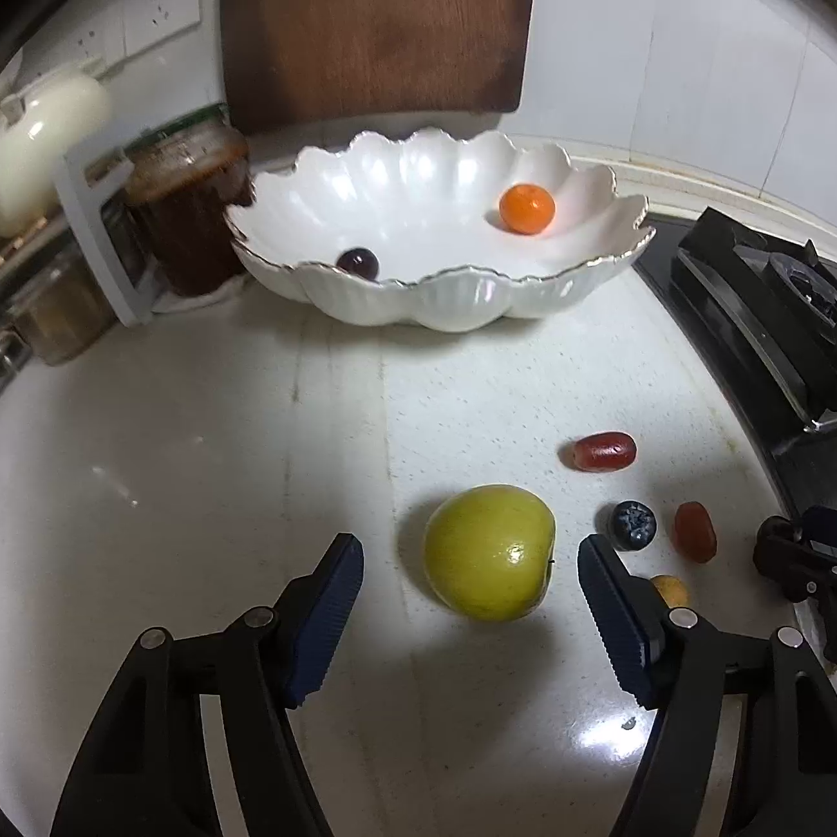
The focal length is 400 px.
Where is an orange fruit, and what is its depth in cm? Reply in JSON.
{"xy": [526, 205], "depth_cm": 26.2}
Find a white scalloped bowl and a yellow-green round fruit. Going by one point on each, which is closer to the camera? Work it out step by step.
White scalloped bowl: pixel (418, 201), depth ≈ 30.9 cm
Yellow-green round fruit: pixel (490, 536), depth ≈ 11.6 cm
Depths: 11.6 < 30.9
Closer to the camera: yellow-green round fruit
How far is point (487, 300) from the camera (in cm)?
16.7
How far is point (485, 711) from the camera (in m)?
0.122
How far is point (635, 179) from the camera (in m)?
0.364
